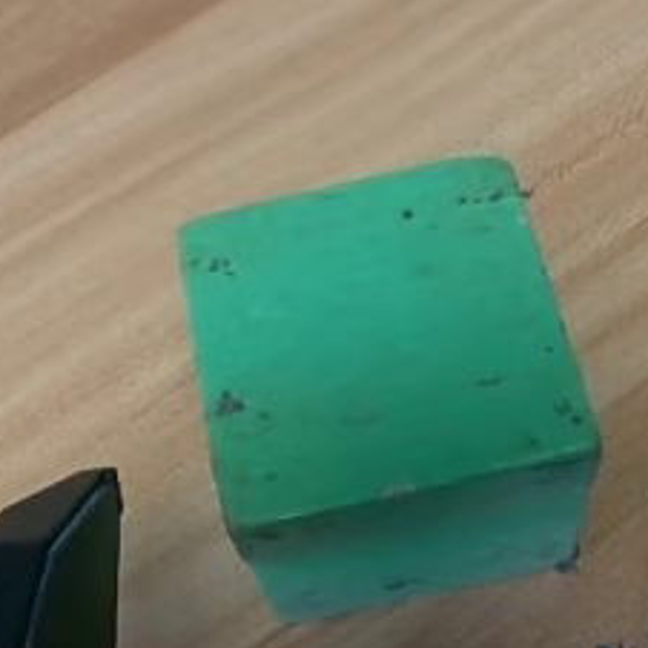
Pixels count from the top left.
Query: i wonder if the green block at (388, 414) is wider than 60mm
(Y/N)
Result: N
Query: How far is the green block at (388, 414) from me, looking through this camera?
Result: The camera is 5in from the green block at (388, 414).
